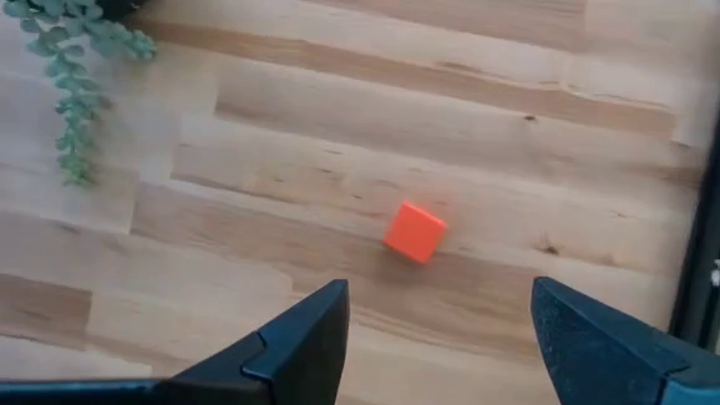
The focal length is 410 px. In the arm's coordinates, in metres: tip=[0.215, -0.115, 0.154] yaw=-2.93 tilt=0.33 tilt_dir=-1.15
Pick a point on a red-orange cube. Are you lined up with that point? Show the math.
Red-orange cube: pixel (414, 237)
Where the gripper would land: (439, 245)
Offset right in the picture ≈ -0.016 m
Offset up in the picture ≈ 0.006 m
Picture right, in the arm's axes = (cos(yaw), sin(yaw)) = (cos(-2.93), sin(-2.93)) = (-0.978, -0.210)
Picture up, in the arm's axes = (-sin(yaw), cos(yaw)) = (0.210, -0.978)
Move = offset right · picture right + offset up · picture up = -0.016 · (-0.978, -0.210) + 0.006 · (0.210, -0.978) = (0.017, -0.003) m
Target = tip + move = (0.215, -0.115) + (0.017, -0.003) = (0.232, -0.118) m
Distance to move = √(0.017² + (-0.003)²) = 0.017 m
Lined up (within 0.02 m)? 0.017 < 0.02, so yes
